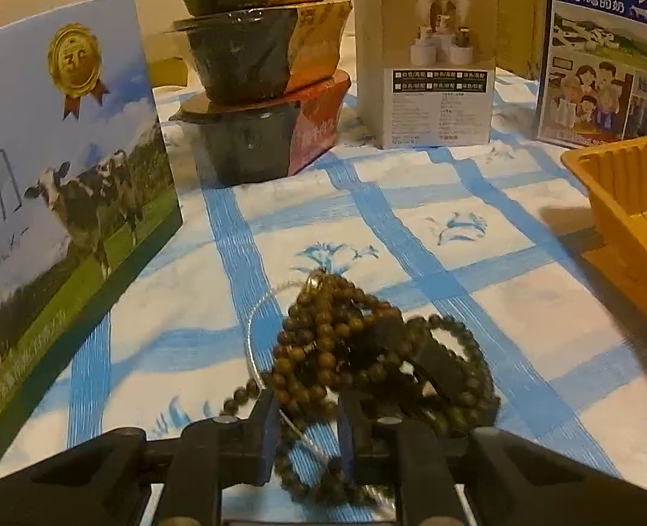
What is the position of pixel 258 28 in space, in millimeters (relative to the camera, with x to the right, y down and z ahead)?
(-52, -196, 335)

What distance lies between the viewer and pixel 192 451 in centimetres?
8.2

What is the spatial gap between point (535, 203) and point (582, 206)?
0.172ft

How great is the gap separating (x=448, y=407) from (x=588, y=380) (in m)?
0.100

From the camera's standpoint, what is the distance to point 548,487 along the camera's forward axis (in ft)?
0.209

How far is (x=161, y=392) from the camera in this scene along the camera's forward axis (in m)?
0.227

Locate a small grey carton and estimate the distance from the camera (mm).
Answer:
(425, 66), 433 mm

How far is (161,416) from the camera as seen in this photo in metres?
0.214

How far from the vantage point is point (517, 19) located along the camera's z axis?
79.5cm

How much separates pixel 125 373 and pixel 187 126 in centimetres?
24.8

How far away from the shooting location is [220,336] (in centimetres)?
26.1

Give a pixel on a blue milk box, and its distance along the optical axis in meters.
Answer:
(630,42), 0.388 meters

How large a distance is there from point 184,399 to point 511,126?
1.727ft

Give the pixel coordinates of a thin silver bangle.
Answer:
(263, 331)

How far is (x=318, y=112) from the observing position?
431 mm

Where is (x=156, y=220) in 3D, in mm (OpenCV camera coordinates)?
(-130, -34, 331)

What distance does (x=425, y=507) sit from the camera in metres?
0.063

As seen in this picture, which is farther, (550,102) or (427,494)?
(550,102)

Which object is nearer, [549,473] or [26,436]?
[549,473]

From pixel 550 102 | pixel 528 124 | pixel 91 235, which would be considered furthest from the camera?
pixel 528 124
